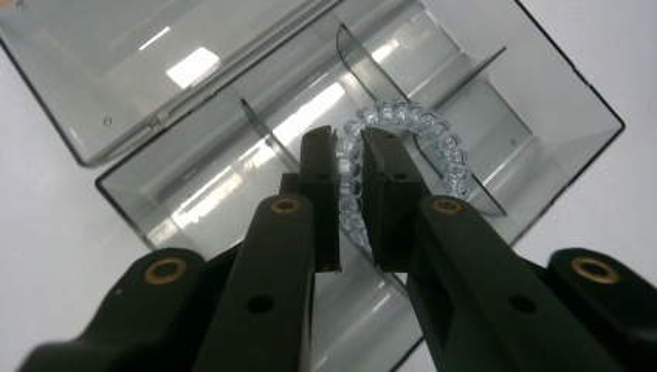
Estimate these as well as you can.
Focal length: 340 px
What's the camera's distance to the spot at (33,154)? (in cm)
Around 15.4 centimeters.
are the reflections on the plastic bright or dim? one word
Bright
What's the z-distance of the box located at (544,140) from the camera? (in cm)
19.4 centimeters, roughly.
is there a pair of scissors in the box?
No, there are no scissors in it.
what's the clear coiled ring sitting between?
the two gripper fingers
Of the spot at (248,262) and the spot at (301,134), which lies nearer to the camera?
The spot at (248,262) sits closer.
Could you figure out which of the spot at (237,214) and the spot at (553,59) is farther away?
I'd go with the spot at (553,59).
